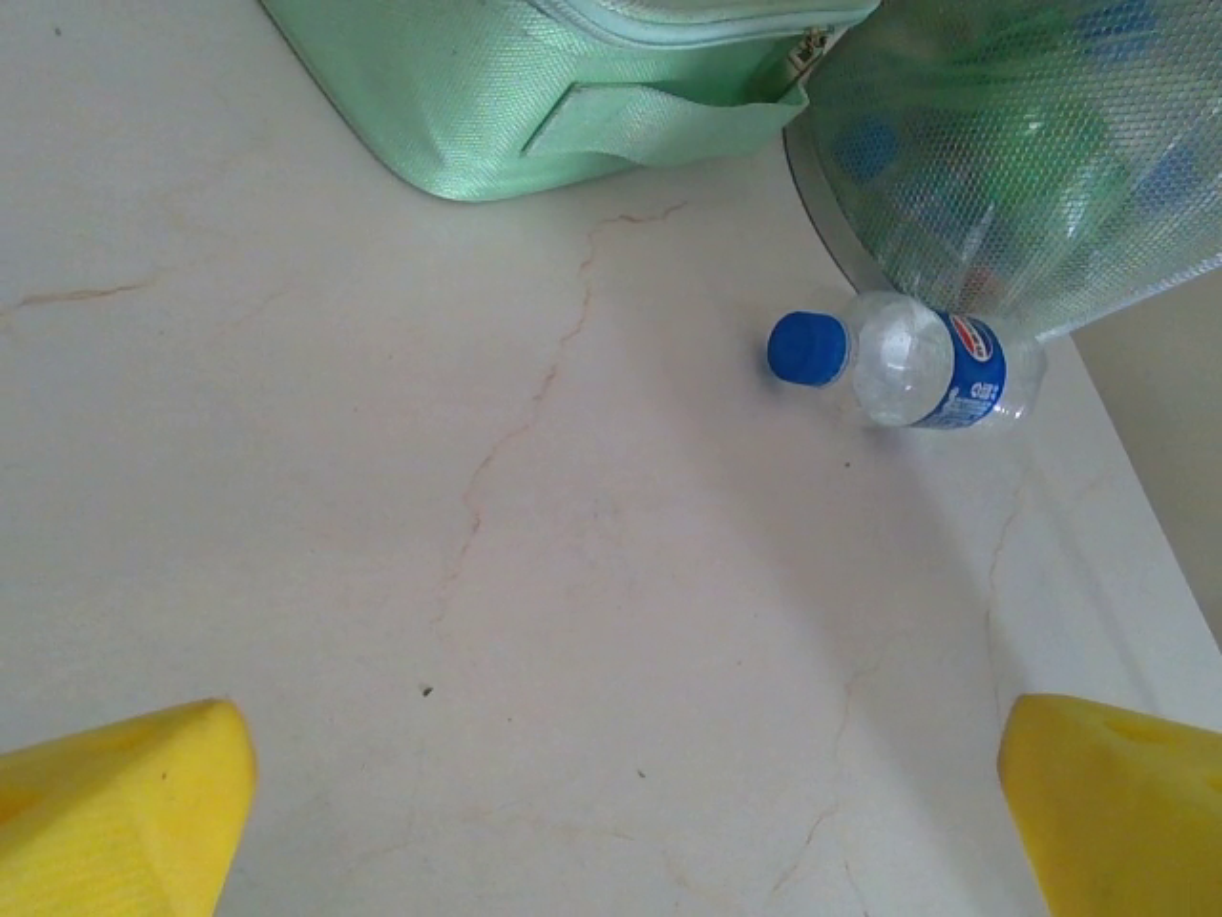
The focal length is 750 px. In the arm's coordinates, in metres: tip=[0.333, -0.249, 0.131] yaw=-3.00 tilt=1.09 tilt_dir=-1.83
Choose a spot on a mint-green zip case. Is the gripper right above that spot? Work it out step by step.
Mint-green zip case: pixel (485, 100)
Spot straight below the gripper: (339, 799)
Error right in the image ≈ -0.005 m (measured in the arm's xy plane; from this camera angle, the point appears right of the landing spot)
Error up in the image ≈ 0.187 m
Image right, in the arm's axes = (cos(yaw), sin(yaw)) = (cos(-3.00), sin(-3.00)) = (-0.990, -0.141)
Image up, in the arm's axes = (-sin(yaw), cos(yaw)) = (0.141, -0.990)
Move = error right × image right + error up × image up = -0.005 × (-0.990, -0.141) + 0.187 × (0.141, -0.990) = (0.031, -0.184) m
New position = tip + move = (0.333, -0.249) + (0.031, -0.184) = (0.364, -0.433) m
Length of the move = √(0.031² + (-0.184)²) = 0.187 m
Lined up (within 0.02 m)? 0.187 ≥ 0.02, so no
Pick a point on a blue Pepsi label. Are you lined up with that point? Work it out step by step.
Blue Pepsi label: pixel (978, 381)
Spot straight below the gripper: (339, 799)
Error right in the image ≈ 0.238 m
Error up in the image ≈ 0.176 m
Image right, in the arm's axes = (cos(yaw), sin(yaw)) = (cos(-3.00), sin(-3.00)) = (-0.990, -0.141)
Image up, in the arm's axes = (-sin(yaw), cos(yaw)) = (0.141, -0.990)
Move = error right × image right + error up × image up = 0.238 × (-0.990, -0.141) + 0.176 × (0.141, -0.990) = (-0.211, -0.208) m
New position = tip + move = (0.333, -0.249) + (-0.211, -0.208) = (0.122, -0.457) m
Length of the move = √((-0.211)² + (-0.208)²) = 0.296 m
Lined up (within 0.02 m)? 0.296 ≥ 0.02, so no
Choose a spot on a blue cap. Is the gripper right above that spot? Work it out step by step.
Blue cap: pixel (808, 344)
Spot straight below the gripper: (339, 799)
Error right in the image ≈ 0.147 m
Error up in the image ≈ 0.170 m
Image right, in the arm's axes = (cos(yaw), sin(yaw)) = (cos(-3.00), sin(-3.00)) = (-0.990, -0.141)
Image up, in the arm's axes = (-sin(yaw), cos(yaw)) = (0.141, -0.990)
Move = error right × image right + error up × image up = 0.147 × (-0.990, -0.141) + 0.170 × (0.141, -0.990) = (-0.122, -0.189) m
New position = tip + move = (0.333, -0.249) + (-0.122, -0.189) = (0.211, -0.438) m
Length of the move = √((-0.122)² + (-0.189)²) = 0.225 m
Lined up (within 0.02 m)? 0.225 ≥ 0.02, so no
